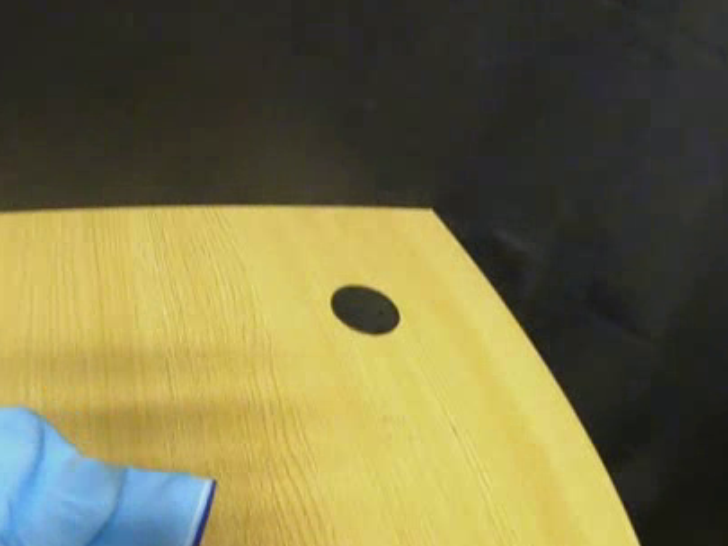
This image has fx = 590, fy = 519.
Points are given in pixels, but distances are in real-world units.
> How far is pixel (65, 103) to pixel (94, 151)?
5.2 cm.
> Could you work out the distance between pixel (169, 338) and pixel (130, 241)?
11.7 cm.
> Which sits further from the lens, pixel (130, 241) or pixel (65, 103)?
Pixel (130, 241).
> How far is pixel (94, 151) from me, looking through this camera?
38.2 cm.
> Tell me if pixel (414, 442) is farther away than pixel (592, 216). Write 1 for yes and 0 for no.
0
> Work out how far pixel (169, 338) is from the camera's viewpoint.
33.8 cm.
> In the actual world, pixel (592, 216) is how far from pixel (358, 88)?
28.0 cm.
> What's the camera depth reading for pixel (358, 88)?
41.7 cm.
